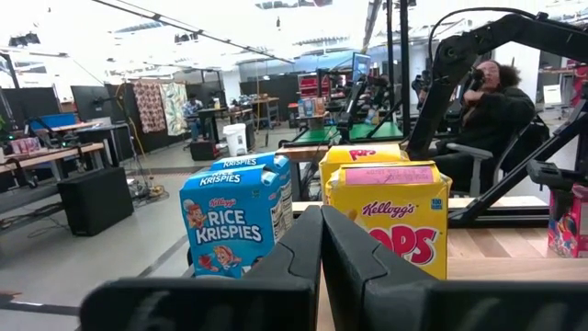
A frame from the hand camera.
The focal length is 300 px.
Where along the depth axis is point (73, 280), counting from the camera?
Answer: The camera is 2.326 m from point (73, 280).
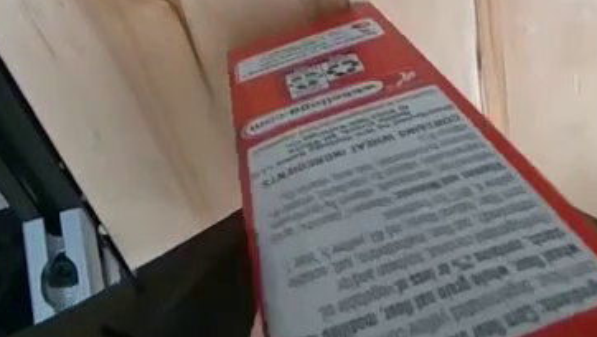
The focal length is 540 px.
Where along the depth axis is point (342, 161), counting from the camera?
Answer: The camera is 0.091 m from point (342, 161).
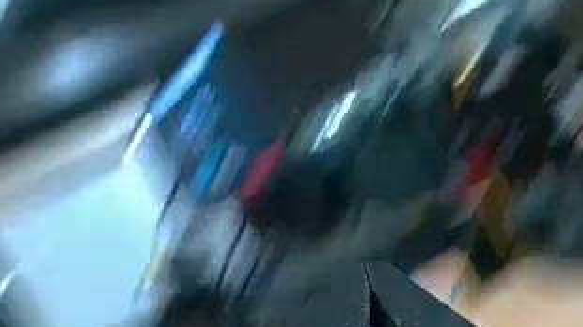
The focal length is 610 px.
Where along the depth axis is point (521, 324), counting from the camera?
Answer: The camera is 0.390 m from point (521, 324).
